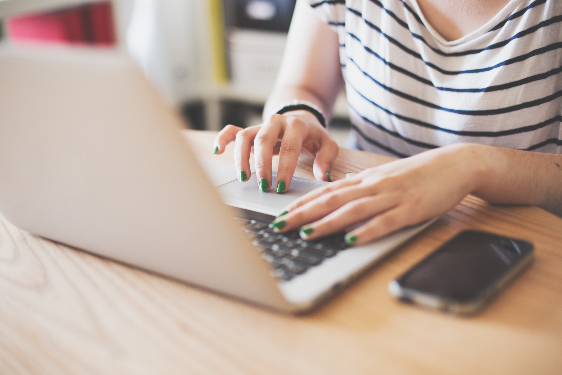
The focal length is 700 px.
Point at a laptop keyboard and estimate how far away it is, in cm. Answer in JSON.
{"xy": [290, 248], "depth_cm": 54.3}
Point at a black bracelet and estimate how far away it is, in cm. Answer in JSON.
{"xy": [303, 108], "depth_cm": 86.8}
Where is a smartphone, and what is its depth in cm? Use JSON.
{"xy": [463, 272], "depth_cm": 50.1}
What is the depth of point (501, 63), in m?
0.803
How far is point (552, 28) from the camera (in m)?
0.777
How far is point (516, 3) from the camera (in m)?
0.779
